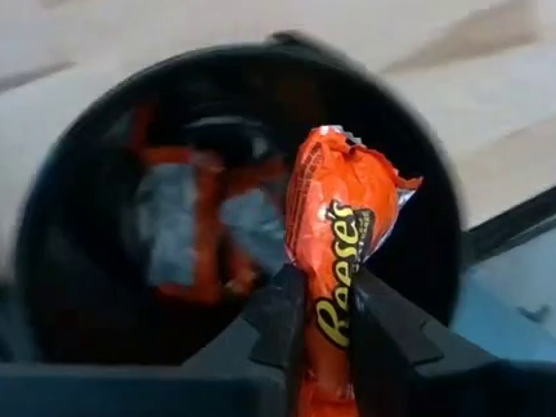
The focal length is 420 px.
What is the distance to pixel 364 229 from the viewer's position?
0.320 ft

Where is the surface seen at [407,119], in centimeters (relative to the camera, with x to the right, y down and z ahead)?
(4.2, -2.9, 13.5)

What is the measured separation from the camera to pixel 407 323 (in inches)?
2.84

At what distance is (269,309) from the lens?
0.08 meters

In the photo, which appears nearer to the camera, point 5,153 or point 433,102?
point 5,153

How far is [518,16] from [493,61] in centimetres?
3.2

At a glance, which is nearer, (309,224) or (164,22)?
(309,224)

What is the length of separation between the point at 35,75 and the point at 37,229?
0.12 metres

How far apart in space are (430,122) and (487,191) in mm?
69

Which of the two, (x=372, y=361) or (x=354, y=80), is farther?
(x=354, y=80)

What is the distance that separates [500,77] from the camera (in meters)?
0.27

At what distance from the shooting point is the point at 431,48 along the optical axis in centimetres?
25.6

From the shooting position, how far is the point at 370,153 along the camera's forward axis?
10.6 cm

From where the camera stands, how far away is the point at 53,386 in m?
0.04

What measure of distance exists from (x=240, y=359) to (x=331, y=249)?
4.1 cm

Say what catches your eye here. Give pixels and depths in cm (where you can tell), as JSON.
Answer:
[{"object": "black bowl", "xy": [77, 300]}, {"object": "orange-red wrapped candy", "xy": [341, 210], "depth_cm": 9.8}]

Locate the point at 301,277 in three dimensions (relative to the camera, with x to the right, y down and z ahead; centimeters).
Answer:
(0.5, 1.6, 9.5)

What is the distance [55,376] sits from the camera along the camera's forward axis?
3.5cm
